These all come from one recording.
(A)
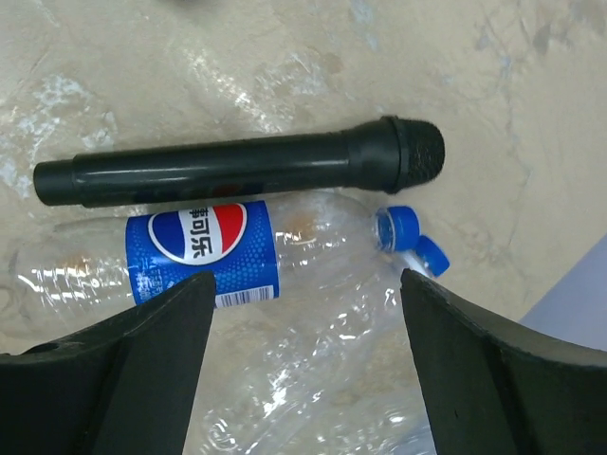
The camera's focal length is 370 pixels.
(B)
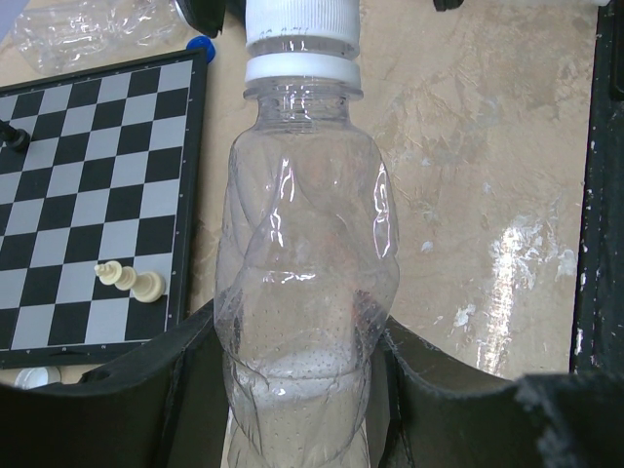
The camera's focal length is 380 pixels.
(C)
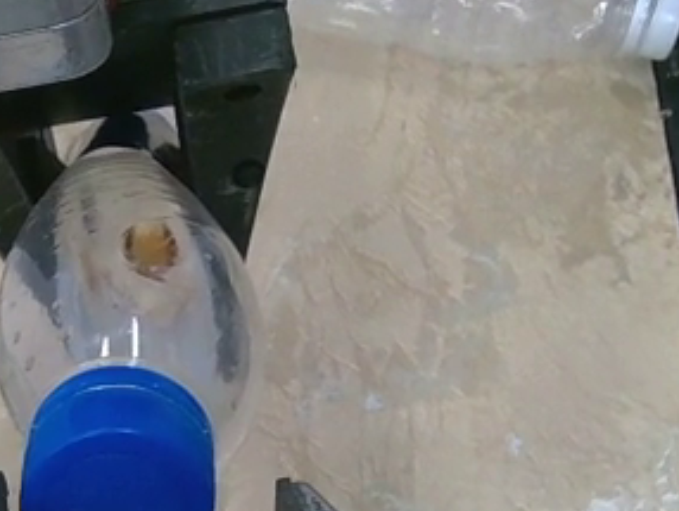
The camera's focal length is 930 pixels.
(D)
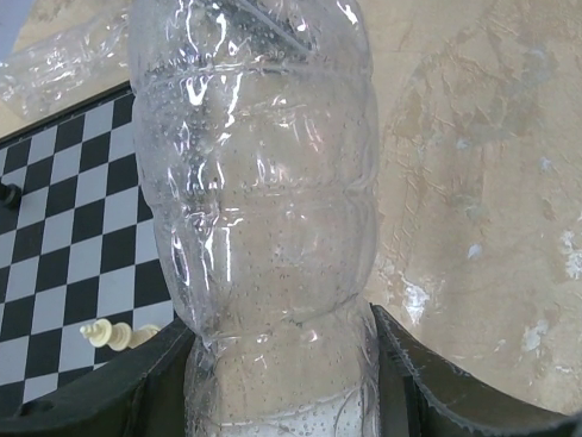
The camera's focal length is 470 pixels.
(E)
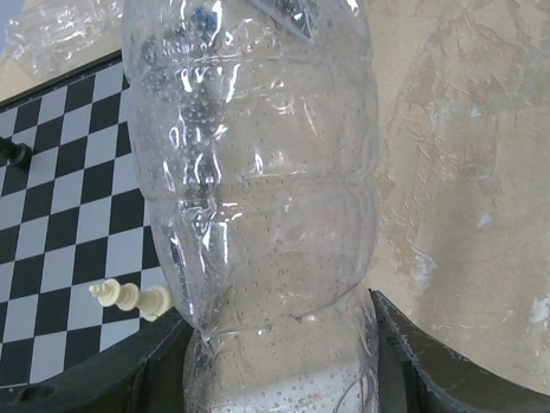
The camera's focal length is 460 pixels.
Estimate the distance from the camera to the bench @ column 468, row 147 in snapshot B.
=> Around 12.7 in.
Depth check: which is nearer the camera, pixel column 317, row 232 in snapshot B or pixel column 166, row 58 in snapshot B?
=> Pixel column 317, row 232 in snapshot B is nearer.
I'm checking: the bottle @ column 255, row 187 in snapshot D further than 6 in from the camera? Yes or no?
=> No.
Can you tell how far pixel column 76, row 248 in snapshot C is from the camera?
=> Its depth is about 6.7 in.
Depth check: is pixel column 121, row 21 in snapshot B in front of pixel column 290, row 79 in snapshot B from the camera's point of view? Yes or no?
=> No.
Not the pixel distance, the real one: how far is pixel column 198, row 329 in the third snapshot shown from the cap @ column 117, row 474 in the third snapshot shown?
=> It's about 1.6 in.
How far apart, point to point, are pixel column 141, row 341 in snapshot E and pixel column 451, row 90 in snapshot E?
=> About 11.0 in apart.
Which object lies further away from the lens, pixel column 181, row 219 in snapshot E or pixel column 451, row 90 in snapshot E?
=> I'd go with pixel column 451, row 90 in snapshot E.
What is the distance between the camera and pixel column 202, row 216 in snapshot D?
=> About 3.5 in.
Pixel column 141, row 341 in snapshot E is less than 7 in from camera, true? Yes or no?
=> Yes.
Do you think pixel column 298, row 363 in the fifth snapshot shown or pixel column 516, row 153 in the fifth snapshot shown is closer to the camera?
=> Closer: pixel column 298, row 363 in the fifth snapshot shown
